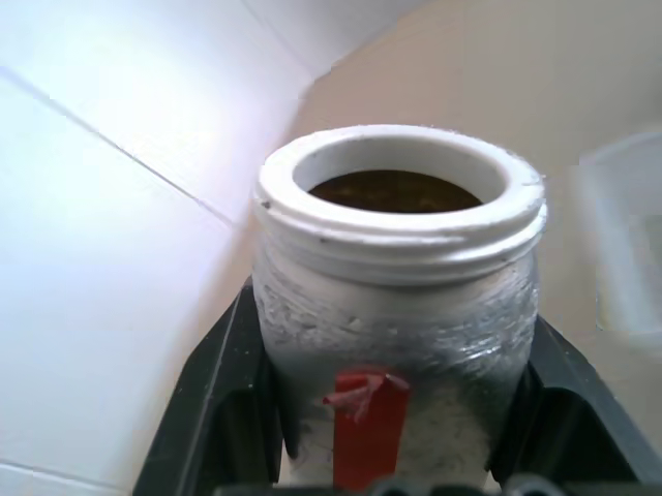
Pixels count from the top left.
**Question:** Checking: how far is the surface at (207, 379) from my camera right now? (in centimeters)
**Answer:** Around 6.0 cm.

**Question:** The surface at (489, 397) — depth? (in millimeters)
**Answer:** Around 61 mm.

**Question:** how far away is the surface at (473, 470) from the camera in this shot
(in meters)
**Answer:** Around 0.068 m.

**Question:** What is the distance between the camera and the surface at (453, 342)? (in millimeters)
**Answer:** Around 55 mm.

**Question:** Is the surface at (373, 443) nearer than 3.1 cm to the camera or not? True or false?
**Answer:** False.

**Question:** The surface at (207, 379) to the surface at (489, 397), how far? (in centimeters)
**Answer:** Around 4.2 cm.

